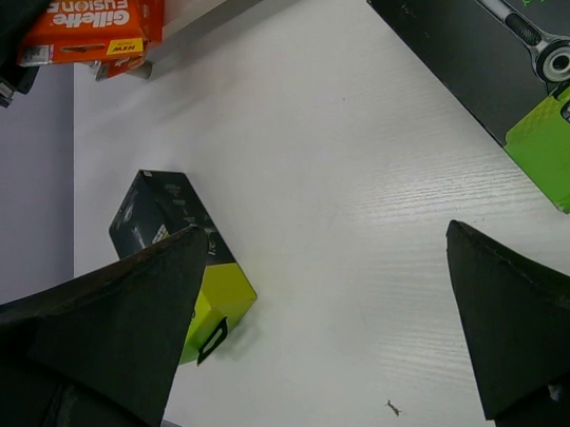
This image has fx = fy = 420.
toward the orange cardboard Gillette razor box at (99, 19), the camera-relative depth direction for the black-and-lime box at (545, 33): farther
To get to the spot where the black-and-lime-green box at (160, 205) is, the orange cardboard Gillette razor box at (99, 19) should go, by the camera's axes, 3.1 centimeters right, 16.5 centimeters down and 5.5 centimeters forward.
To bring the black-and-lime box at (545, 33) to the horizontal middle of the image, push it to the left.
